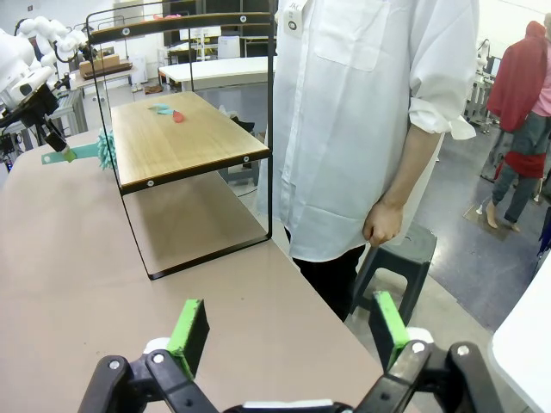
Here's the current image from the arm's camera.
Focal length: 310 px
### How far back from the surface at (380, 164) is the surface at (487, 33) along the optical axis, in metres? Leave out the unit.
2.809

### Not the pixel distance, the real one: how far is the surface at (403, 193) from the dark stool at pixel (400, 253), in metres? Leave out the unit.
0.709

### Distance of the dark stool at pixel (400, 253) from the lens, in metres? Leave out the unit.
1.188

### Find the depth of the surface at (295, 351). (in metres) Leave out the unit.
0.354

